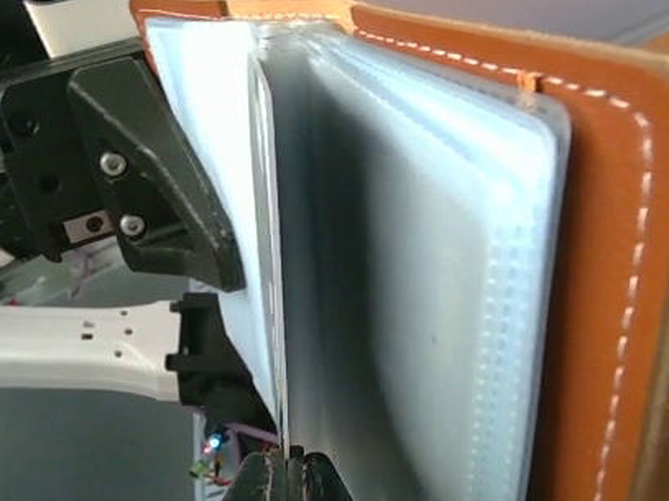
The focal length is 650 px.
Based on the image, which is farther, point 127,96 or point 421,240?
point 127,96

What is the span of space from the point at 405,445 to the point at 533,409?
0.034 metres

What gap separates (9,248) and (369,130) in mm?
290

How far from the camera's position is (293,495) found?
7.8cm

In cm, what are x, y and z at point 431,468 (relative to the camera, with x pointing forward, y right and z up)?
(9.3, 1.4, -3.1)

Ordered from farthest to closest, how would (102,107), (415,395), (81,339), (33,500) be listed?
(33,500)
(81,339)
(102,107)
(415,395)

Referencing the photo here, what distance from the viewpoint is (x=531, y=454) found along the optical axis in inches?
2.94

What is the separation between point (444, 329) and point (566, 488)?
0.073 feet

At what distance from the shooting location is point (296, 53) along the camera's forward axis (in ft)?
0.337

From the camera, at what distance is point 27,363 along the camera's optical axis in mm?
437

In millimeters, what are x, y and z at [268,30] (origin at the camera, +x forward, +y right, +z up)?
(105, -11, 36)

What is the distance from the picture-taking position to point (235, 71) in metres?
0.115

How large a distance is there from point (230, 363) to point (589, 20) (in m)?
0.510

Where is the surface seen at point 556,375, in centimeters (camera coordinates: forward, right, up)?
(6.9, 2.3, -1.3)

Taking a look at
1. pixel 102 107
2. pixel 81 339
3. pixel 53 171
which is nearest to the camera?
pixel 102 107

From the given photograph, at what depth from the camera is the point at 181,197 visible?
5.99 inches

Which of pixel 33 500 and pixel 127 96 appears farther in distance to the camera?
pixel 33 500

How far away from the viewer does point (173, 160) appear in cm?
15.8

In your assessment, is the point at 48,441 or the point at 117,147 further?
the point at 48,441

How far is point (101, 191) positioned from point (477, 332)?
5.91 inches

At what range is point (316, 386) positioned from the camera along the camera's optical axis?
0.416 ft

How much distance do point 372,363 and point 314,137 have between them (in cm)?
3.9

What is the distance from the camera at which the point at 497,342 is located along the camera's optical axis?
71 mm
